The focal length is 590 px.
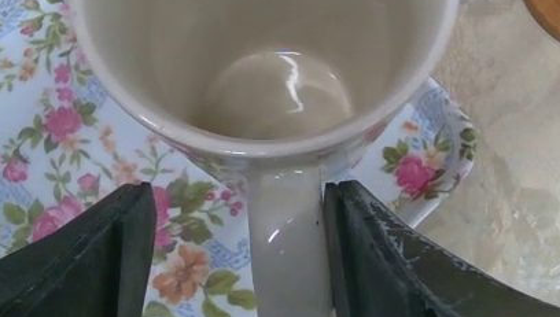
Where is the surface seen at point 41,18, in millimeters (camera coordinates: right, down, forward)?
(-120, -70, 288)

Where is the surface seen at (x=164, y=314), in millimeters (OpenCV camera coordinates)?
(-49, 65, 255)

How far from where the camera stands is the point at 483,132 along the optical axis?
0.269m

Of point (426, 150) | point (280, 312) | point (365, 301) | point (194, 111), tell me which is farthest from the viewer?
point (426, 150)

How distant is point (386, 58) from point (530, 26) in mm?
152

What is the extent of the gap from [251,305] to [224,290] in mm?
13

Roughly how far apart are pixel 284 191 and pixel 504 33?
0.636ft

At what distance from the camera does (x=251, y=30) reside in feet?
0.607

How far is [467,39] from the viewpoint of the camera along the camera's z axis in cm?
27.8

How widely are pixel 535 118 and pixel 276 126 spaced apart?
0.467 ft

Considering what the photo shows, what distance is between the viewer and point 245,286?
256 millimetres

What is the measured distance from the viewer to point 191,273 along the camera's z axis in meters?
0.258

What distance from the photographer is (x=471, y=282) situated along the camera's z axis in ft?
0.286

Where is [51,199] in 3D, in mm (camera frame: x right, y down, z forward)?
(-103, 18, 267)

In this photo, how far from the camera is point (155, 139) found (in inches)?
10.67

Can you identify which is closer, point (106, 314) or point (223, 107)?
point (106, 314)

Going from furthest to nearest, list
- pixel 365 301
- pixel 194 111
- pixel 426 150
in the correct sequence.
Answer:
pixel 426 150, pixel 194 111, pixel 365 301

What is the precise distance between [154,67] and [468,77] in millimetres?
170

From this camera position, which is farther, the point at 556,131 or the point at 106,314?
the point at 556,131

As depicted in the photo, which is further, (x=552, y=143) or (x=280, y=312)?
(x=552, y=143)

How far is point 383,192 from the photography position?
0.860ft

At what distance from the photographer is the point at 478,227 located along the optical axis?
0.853 feet

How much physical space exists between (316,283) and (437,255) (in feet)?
0.141
